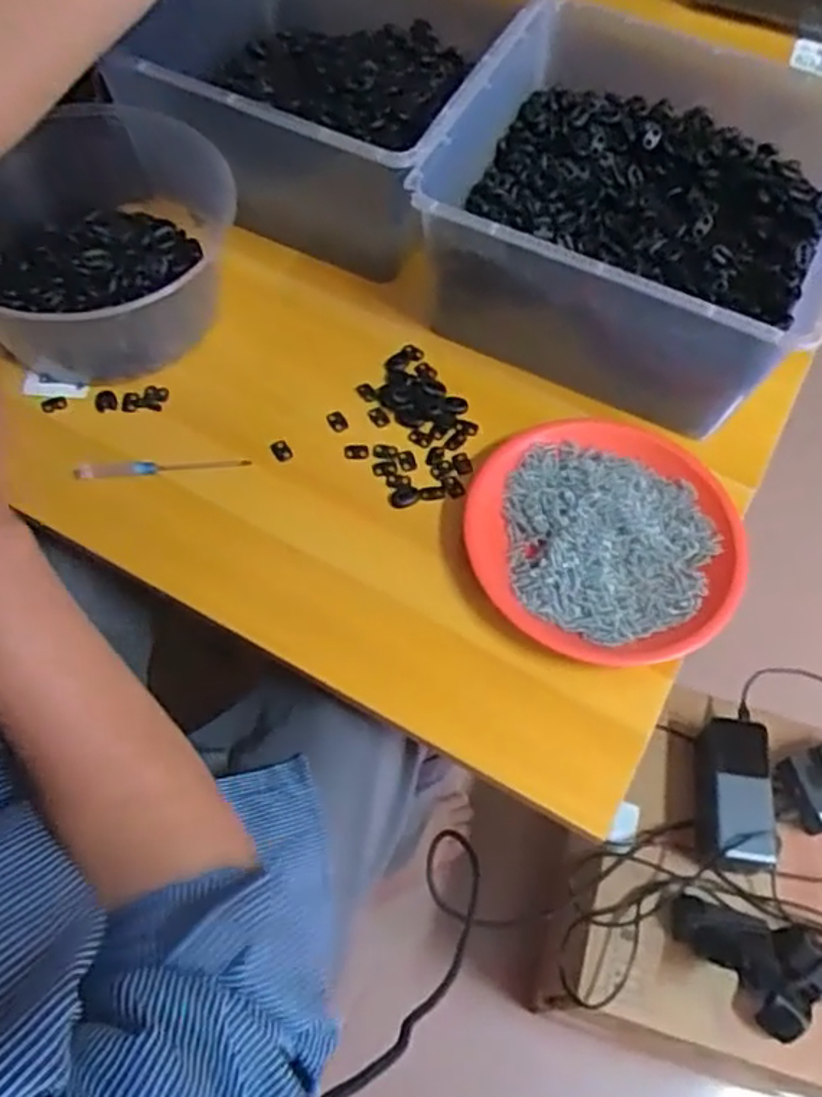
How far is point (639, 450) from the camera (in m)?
0.595
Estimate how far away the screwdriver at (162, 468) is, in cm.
62.3
